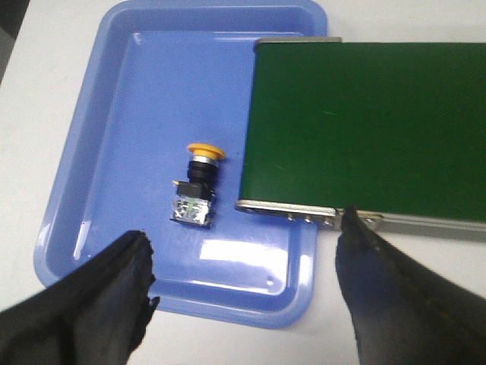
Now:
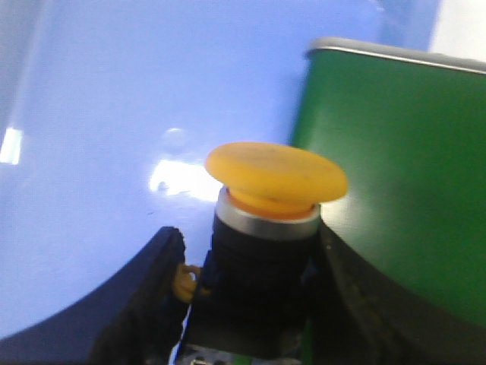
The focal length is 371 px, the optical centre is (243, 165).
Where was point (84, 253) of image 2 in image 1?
[149, 183]
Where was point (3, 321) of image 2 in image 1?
[100, 228]
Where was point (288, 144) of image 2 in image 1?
[254, 92]
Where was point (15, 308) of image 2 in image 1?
[108, 219]
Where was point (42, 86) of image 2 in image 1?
[127, 99]
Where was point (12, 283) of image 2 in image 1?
[107, 205]
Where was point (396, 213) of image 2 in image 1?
[305, 109]
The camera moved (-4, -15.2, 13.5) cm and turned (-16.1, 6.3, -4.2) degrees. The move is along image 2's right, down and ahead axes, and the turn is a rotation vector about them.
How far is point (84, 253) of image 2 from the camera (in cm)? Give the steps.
Same point in image 1: (149, 183)
Lens distortion: small
Corrected for the turn = (149, 183) rotated by (16.1, -6.3, 4.2) degrees = (103, 67)
Disparity in y = 67 - 253 = -186 px
Pixels from centre = 67 - 165 = -98 px
Depth = (focal length · move down - pixels from centre · move ahead) / disparity = (371 · (-15.2) - (-98) · 13.5) / (-186) = (-5639.2 - (-1323)) / (-186) = -4316.2 / (-186) = 23.2 cm
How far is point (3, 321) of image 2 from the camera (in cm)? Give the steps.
Same point in image 1: (100, 228)
Lens distortion: small
Corrected for the turn = (100, 228) rotated by (16.1, -6.3, 4.2) degrees = (51, 111)
Disparity in y = 111 - 321 = -210 px
Pixels from centre = 111 - 165 = -54 px
Depth = (focal length · move down - pixels from centre · move ahead) / disparity = (371 · (-15.2) - (-54) · 13.5) / (-210) = (-5639.2 - (-729)) / (-210) = -4910.2 / (-210) = 23.4 cm
